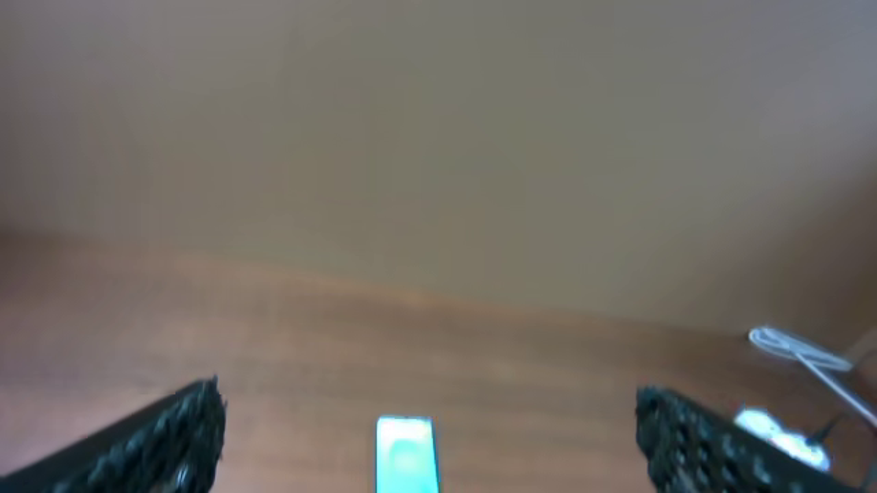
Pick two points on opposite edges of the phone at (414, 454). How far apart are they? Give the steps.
Real span ≈ 6.7 cm
Endpoints: (376, 454), (435, 454)
Apparent span = 435 − 376 = 59 px
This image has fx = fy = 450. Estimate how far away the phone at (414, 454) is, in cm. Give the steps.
Depth = focal length × real span / apparent span = 450 × 6.7 / 59 = 51.1 cm
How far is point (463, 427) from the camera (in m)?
0.556
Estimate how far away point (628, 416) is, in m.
0.633
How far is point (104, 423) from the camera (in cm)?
45.8
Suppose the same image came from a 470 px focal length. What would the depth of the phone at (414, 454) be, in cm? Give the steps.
Depth = focal length × real span / apparent span = 470 × 6.7 / 59 = 53.4 cm
